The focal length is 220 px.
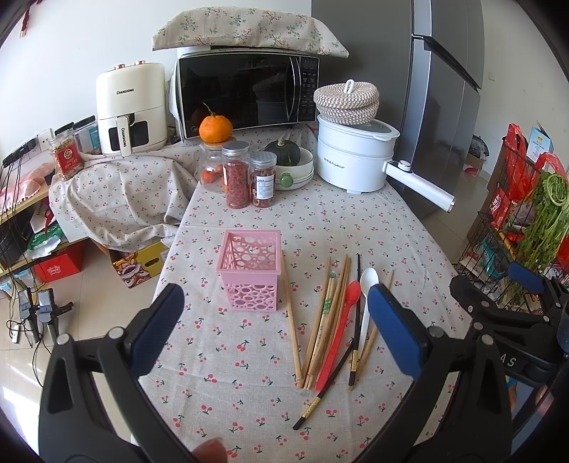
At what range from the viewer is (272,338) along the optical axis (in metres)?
0.274

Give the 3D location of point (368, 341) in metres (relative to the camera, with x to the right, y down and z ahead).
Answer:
(0.133, 0.167, 0.258)

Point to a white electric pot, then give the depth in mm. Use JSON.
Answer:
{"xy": [355, 156], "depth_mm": 493}

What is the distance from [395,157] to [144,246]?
0.905m

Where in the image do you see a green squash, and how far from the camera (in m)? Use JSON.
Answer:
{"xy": [288, 160], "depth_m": 0.533}

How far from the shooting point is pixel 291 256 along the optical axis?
39.8 cm

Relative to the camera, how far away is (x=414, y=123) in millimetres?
530

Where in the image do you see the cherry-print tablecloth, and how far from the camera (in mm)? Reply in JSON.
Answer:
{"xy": [231, 349], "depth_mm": 258}

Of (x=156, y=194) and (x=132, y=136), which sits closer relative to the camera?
(x=132, y=136)

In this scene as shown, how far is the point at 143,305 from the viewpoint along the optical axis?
612mm

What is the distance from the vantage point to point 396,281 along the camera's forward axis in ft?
1.132

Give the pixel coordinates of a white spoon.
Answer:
(366,302)

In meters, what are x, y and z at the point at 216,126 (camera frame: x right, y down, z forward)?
(-0.137, -0.227, 0.465)

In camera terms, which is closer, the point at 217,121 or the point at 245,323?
the point at 245,323

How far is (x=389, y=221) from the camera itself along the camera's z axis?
48.3 cm

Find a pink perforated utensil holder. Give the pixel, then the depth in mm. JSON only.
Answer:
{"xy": [249, 270], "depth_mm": 244}

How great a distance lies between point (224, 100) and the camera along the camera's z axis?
543 mm

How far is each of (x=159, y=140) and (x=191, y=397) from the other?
668mm

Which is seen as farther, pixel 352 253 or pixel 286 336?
pixel 352 253

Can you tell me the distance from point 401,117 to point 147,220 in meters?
0.890

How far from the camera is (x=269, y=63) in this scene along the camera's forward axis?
1.706 feet

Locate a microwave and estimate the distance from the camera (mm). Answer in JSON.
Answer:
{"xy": [245, 94], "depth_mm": 559}

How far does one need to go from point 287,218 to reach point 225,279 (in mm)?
256
